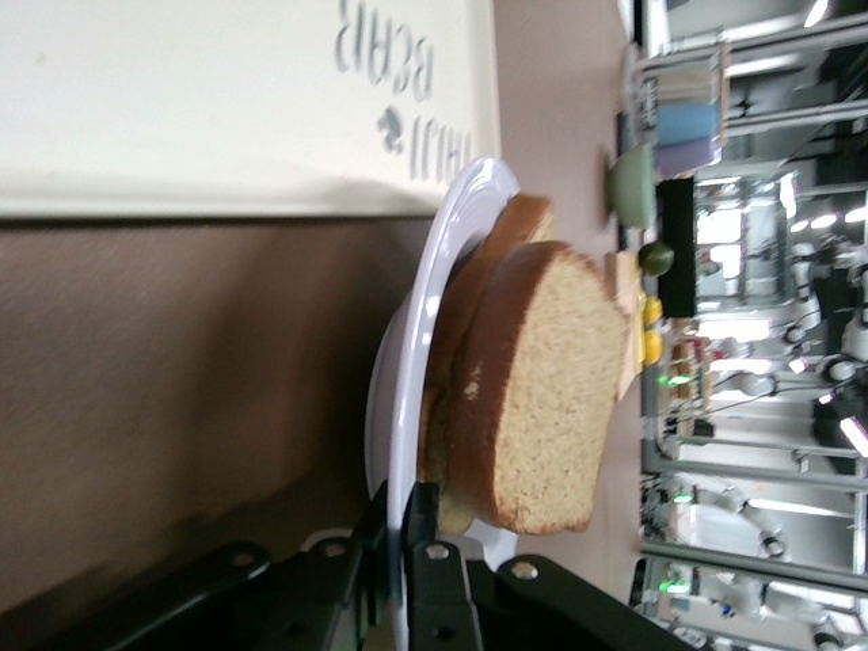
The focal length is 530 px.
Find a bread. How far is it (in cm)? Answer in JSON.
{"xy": [540, 360], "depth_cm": 16.9}
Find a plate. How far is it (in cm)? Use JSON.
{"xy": [478, 195], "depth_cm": 18.3}
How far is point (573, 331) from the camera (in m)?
0.189
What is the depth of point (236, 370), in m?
0.151
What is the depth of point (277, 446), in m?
0.164
